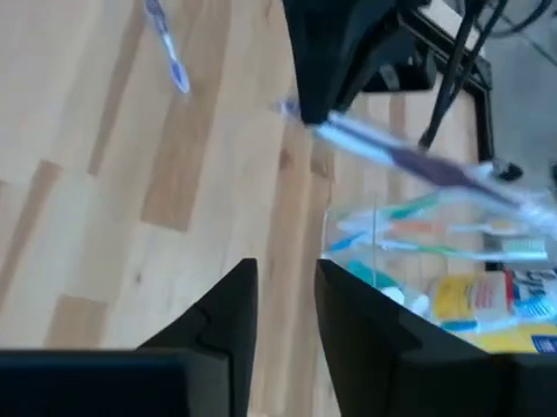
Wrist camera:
**I'd like the distance from the camera to the cup at column 424, row 249.
A. 18.6 centimetres B. 38.9 centimetres C. 26.9 centimetres D. 56.3 centimetres**
B

**Please report the distance between the lens and point column 20, row 194.
A. 27.5 centimetres B. 18.4 centimetres**
A

**Estimate the camera's range to point column 341, row 70.
A. 13.2 centimetres B. 19.8 centimetres**
B

**Check if the held brush at column 424, row 168 is closer to camera than the loose brush at column 180, row 78.
A. Yes B. No**
A

